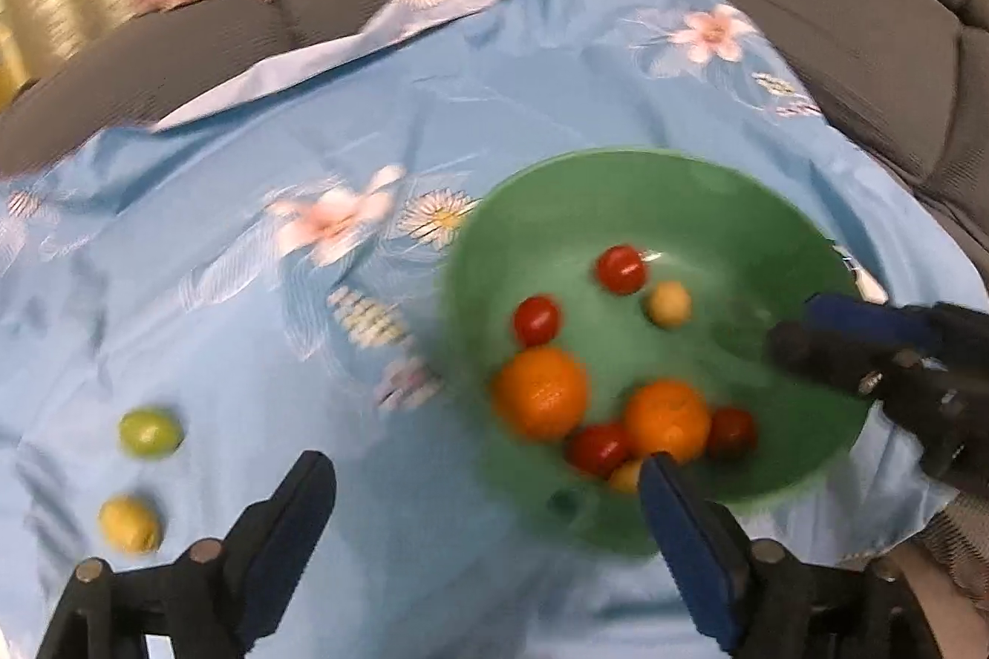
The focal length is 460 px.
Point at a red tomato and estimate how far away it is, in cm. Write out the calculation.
Position in the image: (621, 269)
Edges: (609, 248), (632, 293)
Apparent size = √((632 - 609)² + (293 - 248)²) = 51 px
Physical size ≈ 3.0 cm
Distance = focal length · physical size / apparent size = 460 · 3.0 / 51 = 27.1 cm
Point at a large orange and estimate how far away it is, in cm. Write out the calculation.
Position in the image: (542, 389)
Edges: (510, 360), (576, 426)
Apparent size = √((576 - 510)² + (426 - 360)²) = 93 px
Physical size ≈ 4.3 cm
Distance = focal length · physical size / apparent size = 460 · 4.3 / 93 = 21.3 cm
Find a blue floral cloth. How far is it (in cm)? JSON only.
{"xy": [237, 269], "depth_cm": 28.2}
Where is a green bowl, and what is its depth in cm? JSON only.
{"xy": [748, 259], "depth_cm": 24.2}
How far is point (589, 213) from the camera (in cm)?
26.1
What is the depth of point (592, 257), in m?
0.276
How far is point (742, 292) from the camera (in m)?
0.251
